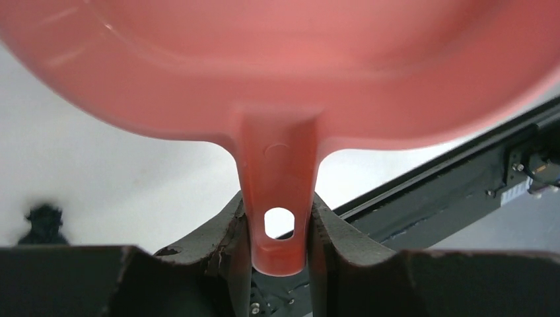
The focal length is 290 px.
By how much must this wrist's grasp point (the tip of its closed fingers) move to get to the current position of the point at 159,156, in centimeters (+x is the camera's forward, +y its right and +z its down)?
(11.2, -11.2, -2.3)

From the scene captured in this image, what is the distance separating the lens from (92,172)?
248mm

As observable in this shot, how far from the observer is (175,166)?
270mm

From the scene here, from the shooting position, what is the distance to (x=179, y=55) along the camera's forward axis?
0.10m

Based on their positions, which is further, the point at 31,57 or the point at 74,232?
the point at 74,232

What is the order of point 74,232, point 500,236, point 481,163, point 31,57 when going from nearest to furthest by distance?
point 31,57 < point 74,232 < point 481,163 < point 500,236

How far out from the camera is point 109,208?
0.871 ft

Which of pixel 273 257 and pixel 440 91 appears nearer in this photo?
pixel 440 91

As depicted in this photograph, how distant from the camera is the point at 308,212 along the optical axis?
10.8 cm

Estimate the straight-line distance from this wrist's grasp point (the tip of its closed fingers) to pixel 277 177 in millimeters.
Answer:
52

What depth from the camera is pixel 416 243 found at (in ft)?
1.45

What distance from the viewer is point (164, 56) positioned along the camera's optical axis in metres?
0.10

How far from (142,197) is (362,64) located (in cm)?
24.7

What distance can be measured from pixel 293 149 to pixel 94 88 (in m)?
0.06

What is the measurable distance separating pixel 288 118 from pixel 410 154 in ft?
1.04

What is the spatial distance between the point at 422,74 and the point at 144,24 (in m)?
0.09

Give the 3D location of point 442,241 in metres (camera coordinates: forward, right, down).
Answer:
(0.465, 0.260, 0.131)

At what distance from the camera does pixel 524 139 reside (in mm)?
427

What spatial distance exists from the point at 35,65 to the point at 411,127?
10.5 centimetres

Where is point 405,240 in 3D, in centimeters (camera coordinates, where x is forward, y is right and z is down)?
(42.9, 18.2, 11.8)

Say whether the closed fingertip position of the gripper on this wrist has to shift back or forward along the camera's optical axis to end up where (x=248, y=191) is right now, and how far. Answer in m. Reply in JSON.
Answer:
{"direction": "back", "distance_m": 0.048}

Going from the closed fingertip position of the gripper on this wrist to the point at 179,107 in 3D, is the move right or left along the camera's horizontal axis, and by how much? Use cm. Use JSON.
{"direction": "left", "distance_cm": 3.2}

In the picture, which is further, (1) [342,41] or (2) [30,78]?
(2) [30,78]

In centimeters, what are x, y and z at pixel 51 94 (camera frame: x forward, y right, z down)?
(21.6, -17.8, -5.1)

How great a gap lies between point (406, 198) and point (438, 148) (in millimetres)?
80

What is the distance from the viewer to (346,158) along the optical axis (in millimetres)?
333

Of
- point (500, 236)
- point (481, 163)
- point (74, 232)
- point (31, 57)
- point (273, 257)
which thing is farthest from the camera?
point (500, 236)
